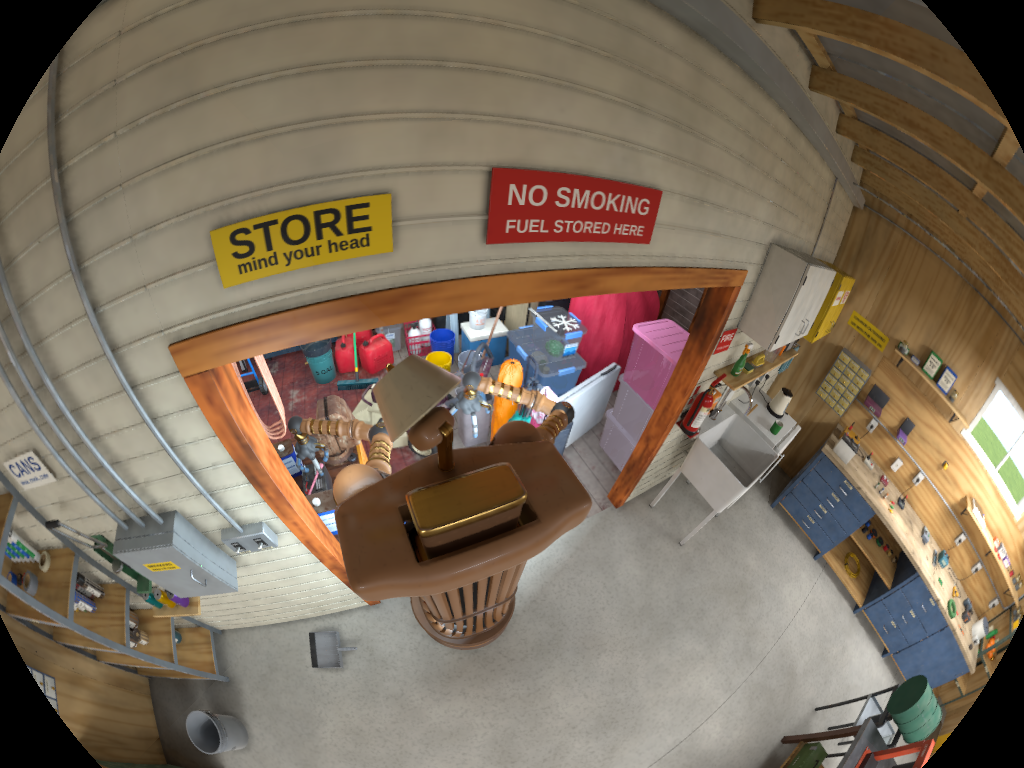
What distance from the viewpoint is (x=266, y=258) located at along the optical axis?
467mm

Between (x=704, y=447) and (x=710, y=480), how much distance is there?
0.773ft

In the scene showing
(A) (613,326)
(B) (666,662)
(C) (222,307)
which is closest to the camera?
(C) (222,307)

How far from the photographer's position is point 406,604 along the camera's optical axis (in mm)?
1753

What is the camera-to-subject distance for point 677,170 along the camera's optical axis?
749 mm

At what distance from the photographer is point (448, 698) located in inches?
51.96

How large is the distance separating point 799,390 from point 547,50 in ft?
11.848

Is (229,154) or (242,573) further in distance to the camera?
(242,573)

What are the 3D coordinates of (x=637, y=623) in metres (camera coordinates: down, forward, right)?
(1.590, 1.748, 0.833)

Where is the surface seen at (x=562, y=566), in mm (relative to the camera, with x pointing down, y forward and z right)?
(1251, 2073, 346)

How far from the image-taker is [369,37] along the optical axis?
309 mm

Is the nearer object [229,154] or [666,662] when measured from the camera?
[229,154]

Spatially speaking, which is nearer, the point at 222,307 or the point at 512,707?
the point at 222,307

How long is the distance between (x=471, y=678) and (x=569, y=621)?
71.6 cm

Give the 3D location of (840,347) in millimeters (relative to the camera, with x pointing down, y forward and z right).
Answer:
(-336, 2057, 3023)

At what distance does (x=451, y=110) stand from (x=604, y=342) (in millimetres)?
2831

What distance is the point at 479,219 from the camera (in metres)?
0.634

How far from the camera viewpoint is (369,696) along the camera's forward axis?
1238 millimetres

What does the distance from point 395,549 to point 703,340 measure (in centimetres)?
157.7

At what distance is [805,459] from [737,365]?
86.41 inches

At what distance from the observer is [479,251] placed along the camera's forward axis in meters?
0.687

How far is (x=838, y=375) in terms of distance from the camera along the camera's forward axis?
2018mm

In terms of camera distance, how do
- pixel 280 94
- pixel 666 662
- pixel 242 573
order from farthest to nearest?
pixel 666 662
pixel 242 573
pixel 280 94
